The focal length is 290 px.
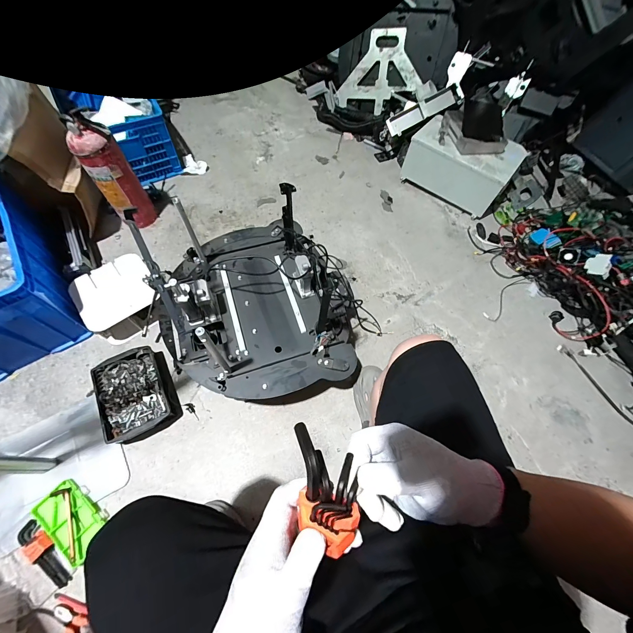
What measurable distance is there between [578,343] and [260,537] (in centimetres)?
121.2

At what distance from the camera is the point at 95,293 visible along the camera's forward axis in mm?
970

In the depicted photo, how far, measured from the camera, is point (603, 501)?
0.959 ft

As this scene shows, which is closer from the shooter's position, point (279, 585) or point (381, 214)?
point (279, 585)

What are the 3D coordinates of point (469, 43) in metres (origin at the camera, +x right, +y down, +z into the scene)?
(0.645, -1.153, 1.228)

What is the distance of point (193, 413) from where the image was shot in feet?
2.944

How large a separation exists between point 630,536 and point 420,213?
1.208 metres

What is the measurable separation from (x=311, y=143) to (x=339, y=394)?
1284 millimetres

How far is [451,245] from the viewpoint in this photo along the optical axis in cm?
120.3

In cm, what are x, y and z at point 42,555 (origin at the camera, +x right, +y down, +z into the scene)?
(-65.9, 57.5, 70.0)

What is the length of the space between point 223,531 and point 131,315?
32.57 inches

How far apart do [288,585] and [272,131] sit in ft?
5.845

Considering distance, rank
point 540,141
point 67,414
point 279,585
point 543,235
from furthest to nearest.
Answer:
point 540,141, point 543,235, point 67,414, point 279,585

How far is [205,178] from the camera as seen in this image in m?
1.375

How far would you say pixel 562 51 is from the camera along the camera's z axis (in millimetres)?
1182

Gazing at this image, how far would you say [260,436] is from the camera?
0.884 meters

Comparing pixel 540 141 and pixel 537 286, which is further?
pixel 540 141

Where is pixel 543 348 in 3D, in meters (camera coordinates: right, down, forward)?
(0.804, 0.113, 1.028)

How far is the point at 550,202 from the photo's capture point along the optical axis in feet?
4.258

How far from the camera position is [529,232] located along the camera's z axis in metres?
1.195

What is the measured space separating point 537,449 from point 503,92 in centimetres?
141.4

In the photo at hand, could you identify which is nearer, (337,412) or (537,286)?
(337,412)

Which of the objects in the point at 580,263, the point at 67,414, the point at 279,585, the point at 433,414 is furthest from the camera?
the point at 580,263
